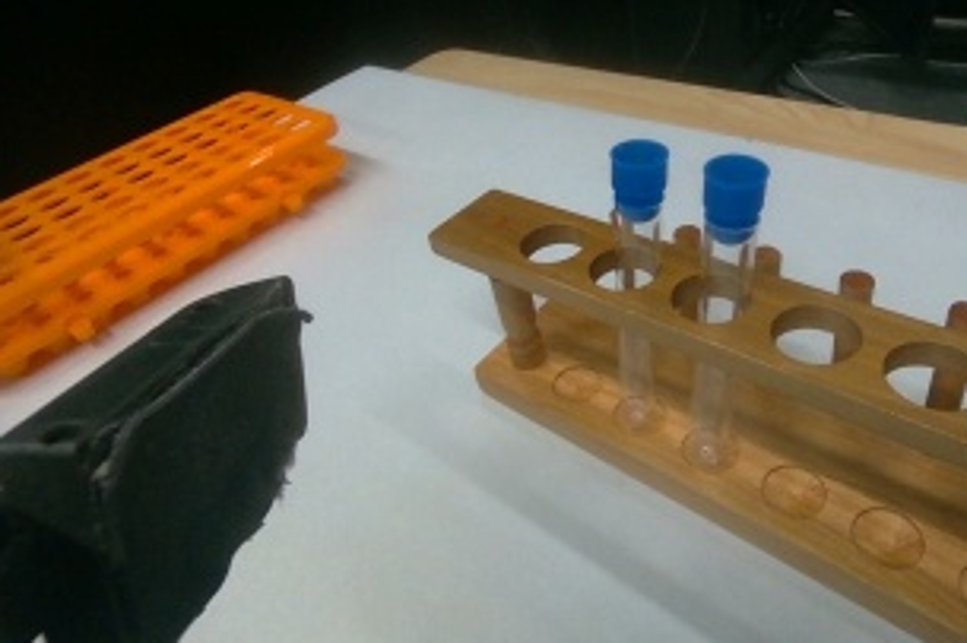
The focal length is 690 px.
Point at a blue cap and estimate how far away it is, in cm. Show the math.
Location: (638, 156)
Endpoints: (638, 140), (638, 220)
Apparent size = 220 - 140 = 80 px
Real size ~ 2.2 cm
Depth = focal length * real size / apparent size = 690 * 2.2 / 80 = 19.0 cm
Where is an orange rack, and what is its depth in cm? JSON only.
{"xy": [61, 258], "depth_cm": 35.7}
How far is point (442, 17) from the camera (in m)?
1.63
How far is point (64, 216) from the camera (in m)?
0.40
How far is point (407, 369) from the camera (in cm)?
31.8
